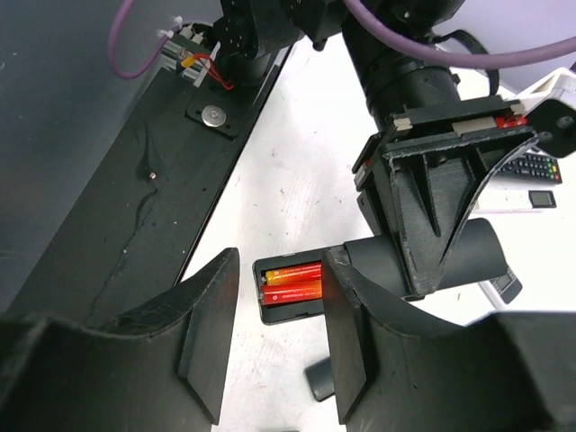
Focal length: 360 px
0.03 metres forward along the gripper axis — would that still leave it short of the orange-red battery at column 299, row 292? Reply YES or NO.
NO

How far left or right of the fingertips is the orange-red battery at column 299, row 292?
It's 0.010 metres to the right.

